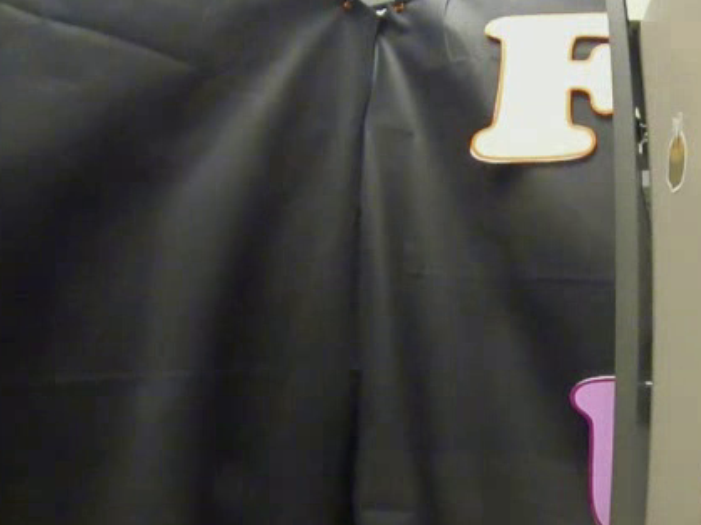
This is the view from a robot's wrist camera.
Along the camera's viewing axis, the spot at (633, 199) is 31.6 cm out.
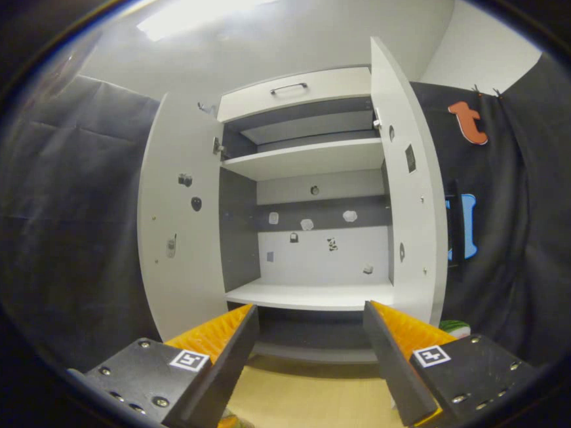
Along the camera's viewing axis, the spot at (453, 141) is 63.9 cm out.
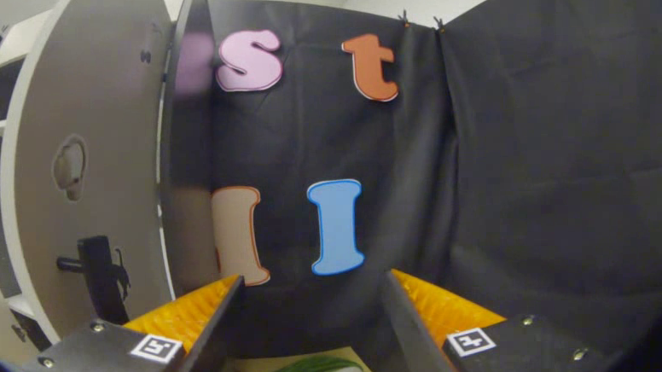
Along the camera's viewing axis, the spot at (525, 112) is 61.1 cm out.
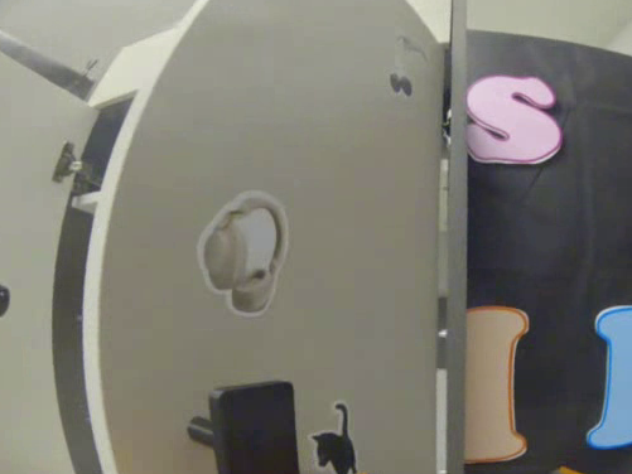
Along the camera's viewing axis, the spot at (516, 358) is 57.0 cm out.
